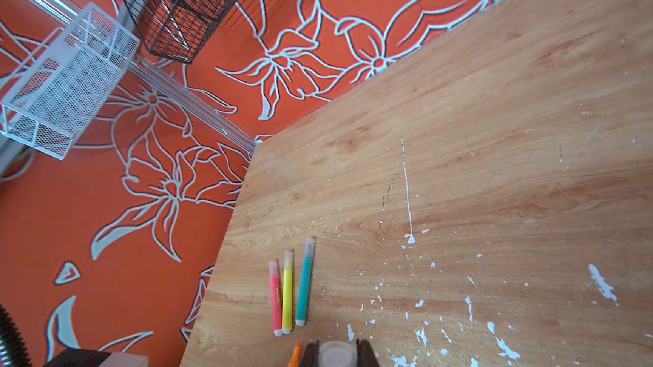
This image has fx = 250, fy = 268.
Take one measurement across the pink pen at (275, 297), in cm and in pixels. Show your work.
Actual size: about 13.4 cm
Edge pixels: (273, 261), (278, 336)
Apparent size = sqrt((278 - 273)^2 + (336 - 261)^2) = 75 px
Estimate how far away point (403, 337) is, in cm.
28.9
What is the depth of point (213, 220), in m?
0.752
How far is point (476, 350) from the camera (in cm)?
24.1
